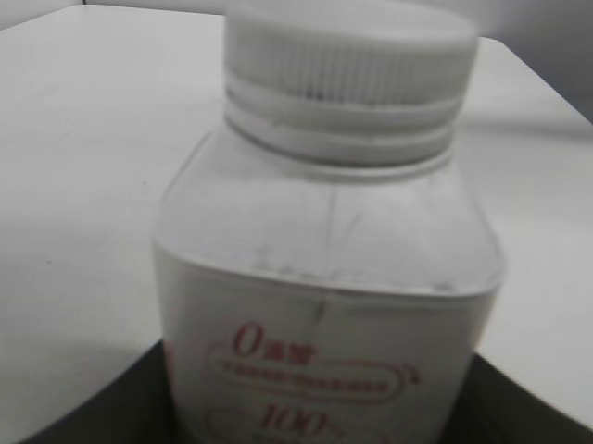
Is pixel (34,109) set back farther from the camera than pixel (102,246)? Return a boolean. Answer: True
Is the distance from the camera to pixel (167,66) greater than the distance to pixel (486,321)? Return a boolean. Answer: True
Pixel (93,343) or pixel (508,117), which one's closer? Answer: Pixel (93,343).
